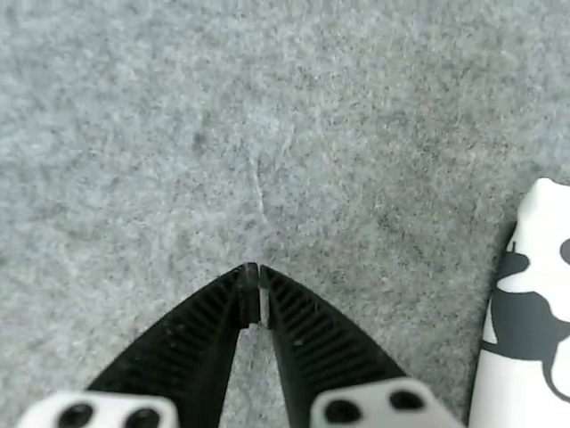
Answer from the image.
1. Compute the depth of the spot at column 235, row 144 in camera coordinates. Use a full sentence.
The camera sees the spot at column 235, row 144 at a depth of 14.4 cm.
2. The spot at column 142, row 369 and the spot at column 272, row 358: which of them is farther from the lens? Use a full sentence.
Comparing how far the spot at column 142, row 369 and the spot at column 272, row 358 are from the camera, the farther is the spot at column 272, row 358.
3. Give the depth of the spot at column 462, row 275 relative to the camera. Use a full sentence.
The spot at column 462, row 275 lies at roughly 15.2 cm from the camera.
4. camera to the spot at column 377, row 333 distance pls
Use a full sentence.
The depth of the spot at column 377, row 333 is 14.8 cm.
